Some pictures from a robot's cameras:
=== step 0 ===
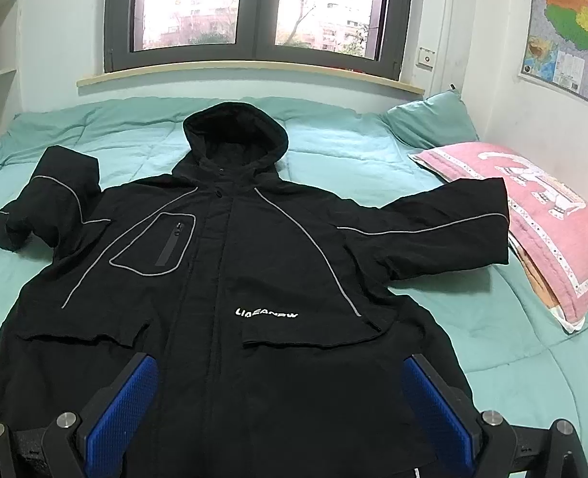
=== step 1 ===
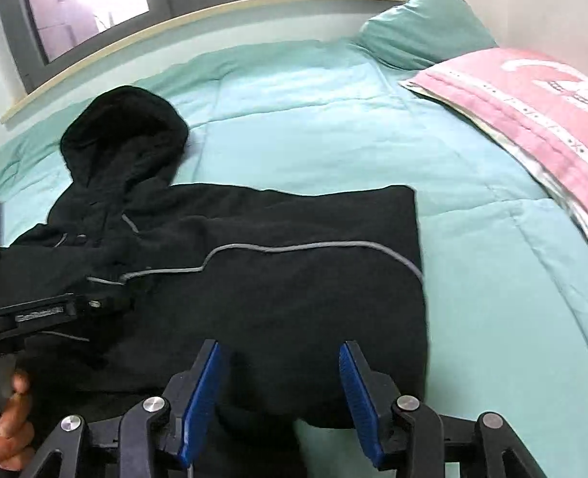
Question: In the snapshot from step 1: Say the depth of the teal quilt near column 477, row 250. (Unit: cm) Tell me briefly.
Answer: The depth is 25.7 cm.

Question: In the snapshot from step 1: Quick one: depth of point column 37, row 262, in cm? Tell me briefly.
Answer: Its depth is about 30.3 cm.

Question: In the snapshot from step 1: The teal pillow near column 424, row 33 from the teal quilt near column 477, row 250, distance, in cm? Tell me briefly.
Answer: I'd say 59.7 cm.

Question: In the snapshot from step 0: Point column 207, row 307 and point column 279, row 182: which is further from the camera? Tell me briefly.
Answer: It would be point column 279, row 182.

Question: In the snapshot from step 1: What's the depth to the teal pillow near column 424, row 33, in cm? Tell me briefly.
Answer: Looks like 54.2 cm.

